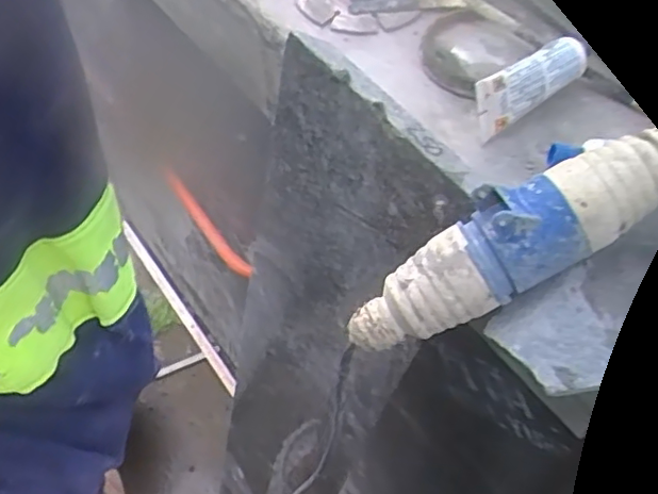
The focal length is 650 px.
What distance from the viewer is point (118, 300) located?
0.236 metres

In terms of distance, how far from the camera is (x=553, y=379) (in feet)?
1.033

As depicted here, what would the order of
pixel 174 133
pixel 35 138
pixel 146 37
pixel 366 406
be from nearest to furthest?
pixel 35 138 → pixel 366 406 → pixel 146 37 → pixel 174 133

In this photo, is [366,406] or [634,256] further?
[366,406]

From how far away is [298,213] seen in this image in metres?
0.519

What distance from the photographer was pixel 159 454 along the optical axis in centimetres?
141.3

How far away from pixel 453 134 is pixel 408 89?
0.173 feet

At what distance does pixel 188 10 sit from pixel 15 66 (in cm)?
48.9

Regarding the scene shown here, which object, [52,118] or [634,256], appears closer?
[52,118]

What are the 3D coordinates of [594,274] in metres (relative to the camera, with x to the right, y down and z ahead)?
(0.138, 0.014, 0.335)

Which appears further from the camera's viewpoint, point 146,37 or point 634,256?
point 146,37

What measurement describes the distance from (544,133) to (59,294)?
0.328 metres

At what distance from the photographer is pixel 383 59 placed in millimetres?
462

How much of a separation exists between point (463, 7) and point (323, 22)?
0.332ft

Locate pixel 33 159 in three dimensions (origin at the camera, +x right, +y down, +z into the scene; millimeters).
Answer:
(-82, -24, 180)

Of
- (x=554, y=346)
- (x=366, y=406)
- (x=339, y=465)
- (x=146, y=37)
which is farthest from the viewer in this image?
(x=146, y=37)

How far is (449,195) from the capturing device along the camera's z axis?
370mm

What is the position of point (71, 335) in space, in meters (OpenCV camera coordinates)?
(-0.094, 0.032, 0.236)

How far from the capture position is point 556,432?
1.484 feet

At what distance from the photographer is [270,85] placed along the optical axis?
0.541 metres

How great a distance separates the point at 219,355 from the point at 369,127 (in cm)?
115.9

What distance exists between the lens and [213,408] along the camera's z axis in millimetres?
1424

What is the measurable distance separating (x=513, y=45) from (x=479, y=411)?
29.9 centimetres
